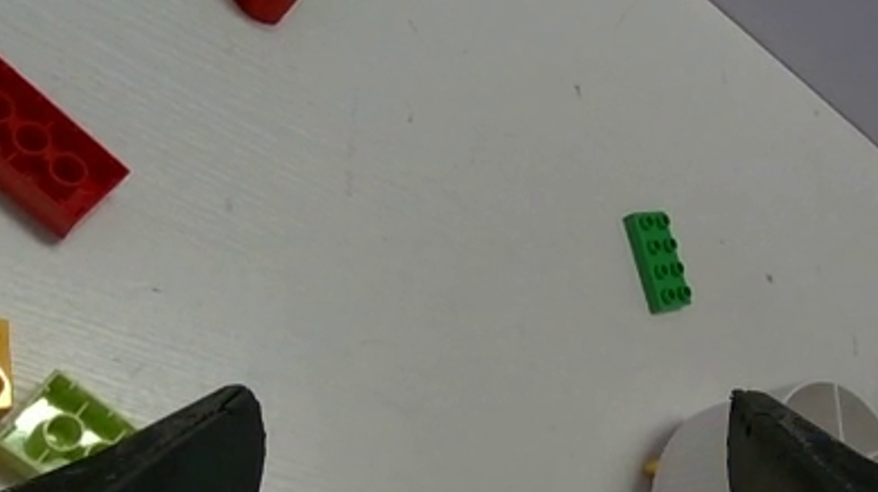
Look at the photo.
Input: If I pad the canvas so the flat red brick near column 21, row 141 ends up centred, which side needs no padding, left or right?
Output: right
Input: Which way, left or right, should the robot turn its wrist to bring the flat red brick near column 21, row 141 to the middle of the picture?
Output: left
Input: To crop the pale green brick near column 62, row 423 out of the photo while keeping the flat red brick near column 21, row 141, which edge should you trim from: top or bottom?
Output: bottom
